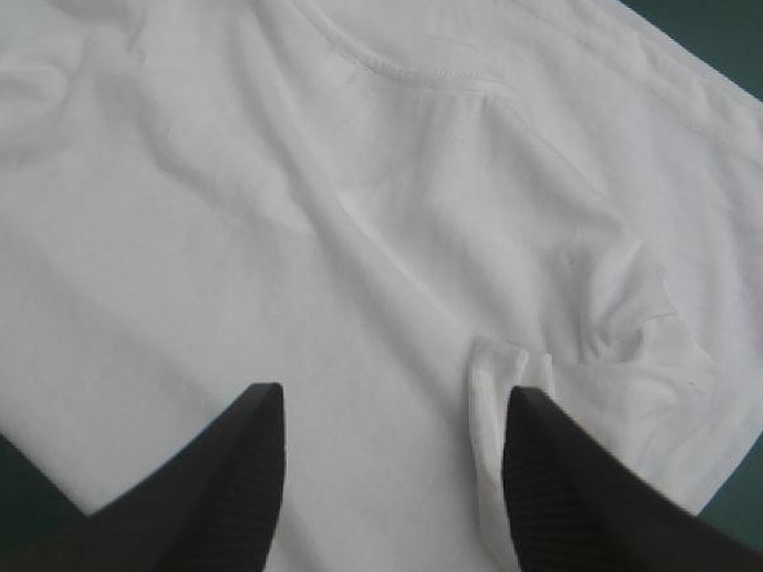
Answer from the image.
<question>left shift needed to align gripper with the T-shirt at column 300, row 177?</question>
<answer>Yep.</answer>
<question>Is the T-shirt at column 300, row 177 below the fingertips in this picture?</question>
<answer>Nope.</answer>
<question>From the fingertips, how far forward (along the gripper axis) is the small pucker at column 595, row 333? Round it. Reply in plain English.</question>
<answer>Roughly 13 centimetres.</answer>
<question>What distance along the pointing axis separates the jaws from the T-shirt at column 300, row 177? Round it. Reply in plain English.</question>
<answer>20 centimetres more.</answer>
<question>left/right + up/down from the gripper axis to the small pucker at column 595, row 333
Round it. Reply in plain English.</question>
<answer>Go 8 centimetres to the right and 5 centimetres down.</answer>
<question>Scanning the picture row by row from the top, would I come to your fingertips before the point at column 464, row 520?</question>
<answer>Yep.</answer>
